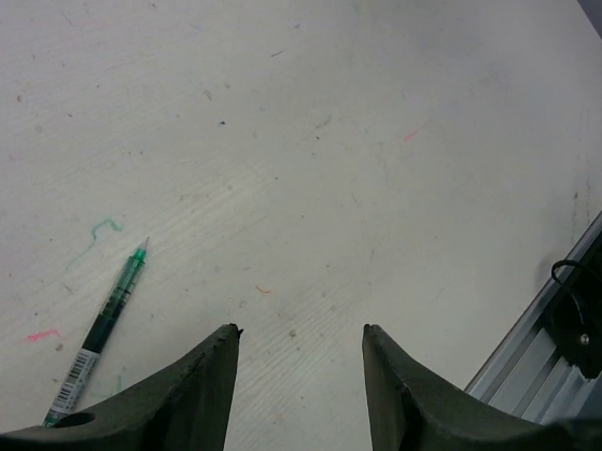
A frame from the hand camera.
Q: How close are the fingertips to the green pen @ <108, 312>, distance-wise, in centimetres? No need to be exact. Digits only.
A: 12
